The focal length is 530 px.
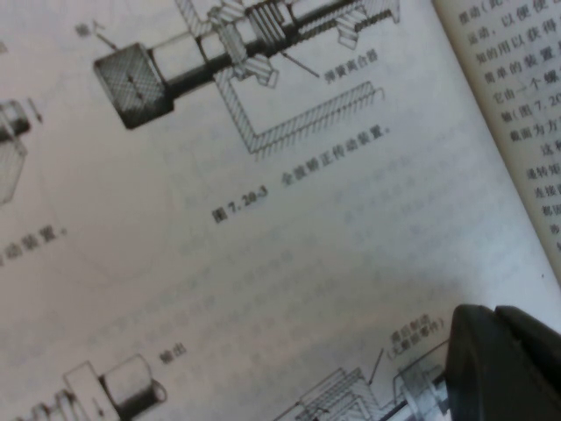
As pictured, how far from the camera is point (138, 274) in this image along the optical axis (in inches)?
4.31

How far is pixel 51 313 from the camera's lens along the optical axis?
0.343 ft

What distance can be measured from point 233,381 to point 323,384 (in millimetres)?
21

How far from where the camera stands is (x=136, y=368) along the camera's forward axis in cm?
10.9

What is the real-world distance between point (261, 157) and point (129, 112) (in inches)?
1.16

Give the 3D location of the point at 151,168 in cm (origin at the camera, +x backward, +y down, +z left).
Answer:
(-11.1, -1.0, 2.6)

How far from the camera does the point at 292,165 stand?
120 mm

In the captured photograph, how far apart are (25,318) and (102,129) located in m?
0.040

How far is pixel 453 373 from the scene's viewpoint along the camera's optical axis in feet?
0.363

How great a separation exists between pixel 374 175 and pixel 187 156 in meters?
0.044

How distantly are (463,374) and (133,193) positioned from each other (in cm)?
7.4

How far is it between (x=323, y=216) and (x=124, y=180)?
44 millimetres

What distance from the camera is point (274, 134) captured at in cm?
11.9

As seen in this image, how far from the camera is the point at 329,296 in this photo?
0.397 feet

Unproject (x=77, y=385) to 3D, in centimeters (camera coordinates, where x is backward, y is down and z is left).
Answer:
(-10.5, 3.3, 3.9)

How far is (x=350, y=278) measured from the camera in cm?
12.3

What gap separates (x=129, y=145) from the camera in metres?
0.110

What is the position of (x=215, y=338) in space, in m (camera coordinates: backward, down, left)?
(-0.113, 0.026, 0.013)
